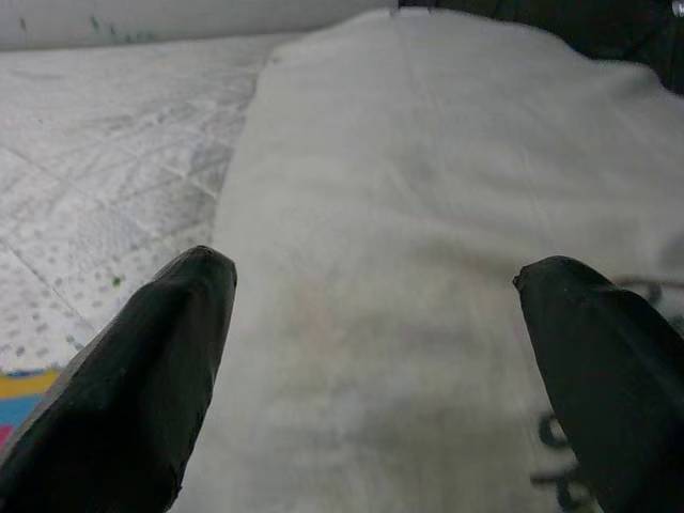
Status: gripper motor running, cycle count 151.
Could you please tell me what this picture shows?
It shows a large off-white piece of cloth lying on a pale surface, with two dark gripper fingers in the foreground.
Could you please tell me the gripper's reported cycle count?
The reported cycle count is 151.
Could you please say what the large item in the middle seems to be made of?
It seems to be made of fabric.
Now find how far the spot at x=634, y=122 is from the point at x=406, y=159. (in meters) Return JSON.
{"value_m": 0.11}
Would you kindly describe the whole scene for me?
A wrinkled, slightly stained off-white cloth with some dark markings at the lower right covers much of the view, between two dark gripper fingers. To the left is a pale, scuffed surface with grey speckles and a bit of something yellow, blue and pink at the edge. A pale wall or edge runs along the top left, and something dark sits at the top right.
